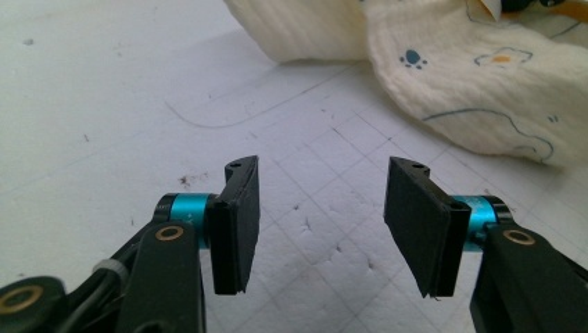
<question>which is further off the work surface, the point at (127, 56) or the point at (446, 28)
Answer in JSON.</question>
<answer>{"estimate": "point at (446, 28)"}</answer>
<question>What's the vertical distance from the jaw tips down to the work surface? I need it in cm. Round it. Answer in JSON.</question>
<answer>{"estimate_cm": 2}</answer>
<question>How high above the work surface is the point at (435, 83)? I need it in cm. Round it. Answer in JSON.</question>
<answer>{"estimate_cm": 2}</answer>
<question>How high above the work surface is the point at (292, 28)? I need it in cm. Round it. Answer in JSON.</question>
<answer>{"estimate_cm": 2}</answer>
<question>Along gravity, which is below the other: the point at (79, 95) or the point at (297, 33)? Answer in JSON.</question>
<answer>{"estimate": "point at (79, 95)"}</answer>
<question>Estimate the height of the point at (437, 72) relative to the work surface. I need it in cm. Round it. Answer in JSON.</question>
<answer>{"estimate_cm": 2}</answer>
